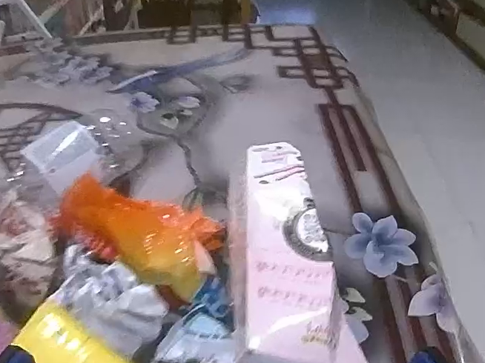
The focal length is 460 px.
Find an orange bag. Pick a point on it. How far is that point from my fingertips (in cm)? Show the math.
Where the fingertips would meet: at (226, 351), depth ≈ 12.9 cm
Orange bag: at (166, 243), depth ≈ 26.4 cm
Ahead = object depth − fingertip depth = 26.4 − 12.9 = 13.5 cm
Right of the fingertips ≈ -3.4 cm
Down from the fingertips ≈ -2.6 cm
Distance = √(ahead² + right² + down²) = √(13.5² + (-3.4)² + (-2.6)²) = 14.2 cm
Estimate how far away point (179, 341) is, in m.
0.24
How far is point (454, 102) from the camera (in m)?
2.09
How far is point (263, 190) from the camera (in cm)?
27.3
